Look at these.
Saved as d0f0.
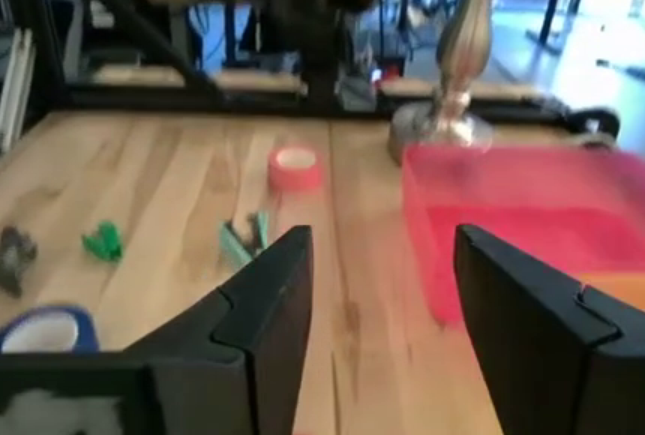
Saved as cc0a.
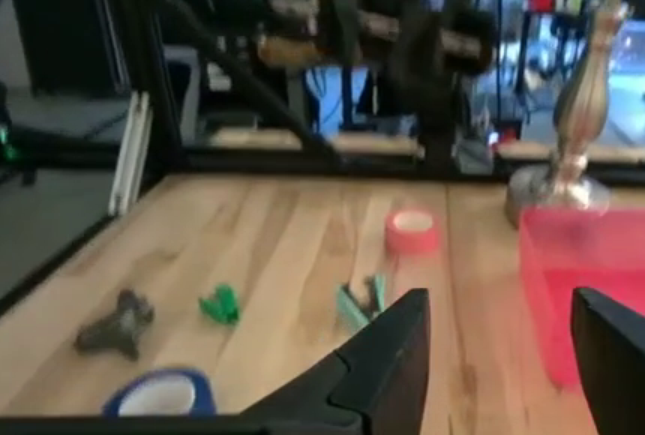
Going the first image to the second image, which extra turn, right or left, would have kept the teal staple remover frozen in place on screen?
right
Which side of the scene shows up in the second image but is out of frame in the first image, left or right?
left
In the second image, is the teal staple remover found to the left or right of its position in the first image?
right
